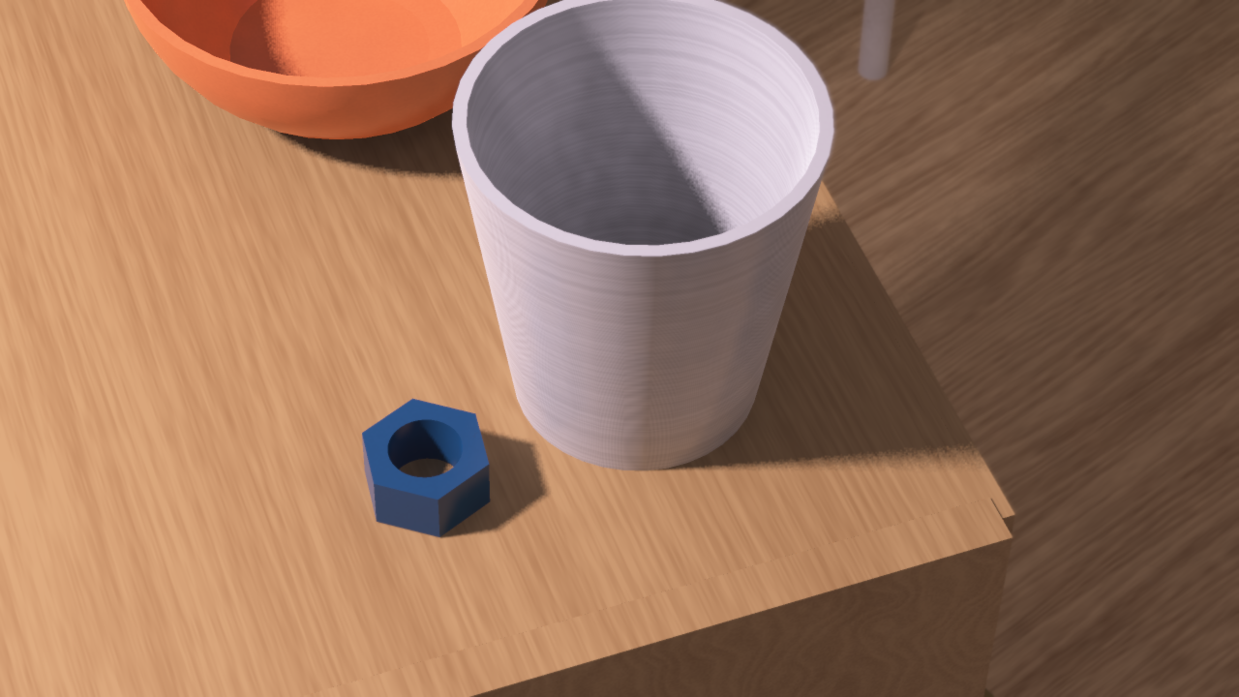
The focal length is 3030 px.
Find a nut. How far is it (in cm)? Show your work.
Pixel: (426, 440)
Opposite edges: (411, 400), (442, 535)
Apparent size = √((442 − 411)² + (535 − 400)²) = 139 px
Real size ≈ 3.2 cm
Depth = focal length × real size ÷ apparent size = 3030 × 3.2 ÷ 139 = 69.8 cm
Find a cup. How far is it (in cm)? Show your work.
Pixel: (640, 170)
Opposite edges: (477, 235), (804, 235)
Apparent size = 804 − 477 = 327 px
Real size ≈ 6.9 cm
Depth = focal length × real size ÷ apparent size = 3030 × 6.9 ÷ 327 = 63.9 cm
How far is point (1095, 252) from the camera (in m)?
2.748
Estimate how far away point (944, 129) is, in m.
2.851
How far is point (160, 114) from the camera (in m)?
0.754
